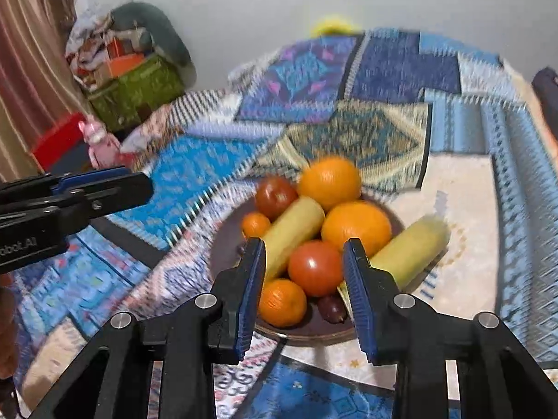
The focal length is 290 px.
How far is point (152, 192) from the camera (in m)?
0.149
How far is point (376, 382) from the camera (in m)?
0.169
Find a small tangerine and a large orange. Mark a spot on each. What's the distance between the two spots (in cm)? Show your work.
Small tangerine: pixel (256, 224), depth ~ 27.0 cm
Large orange: pixel (330, 183), depth ~ 27.6 cm
Difference in the image plane ~ 8.1 cm
Depth difference = 27.6 - 27.0 = 0.6 cm
Total distance = sqrt(difference in the image plane**2 + depth difference**2) = sqrt(8.1**2 + 0.6**2) = 8.1 cm
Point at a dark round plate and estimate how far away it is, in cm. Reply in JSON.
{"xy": [227, 242], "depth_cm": 28.0}
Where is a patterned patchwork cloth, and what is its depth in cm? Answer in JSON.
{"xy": [199, 168], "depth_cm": 43.7}
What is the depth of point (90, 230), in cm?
34.6
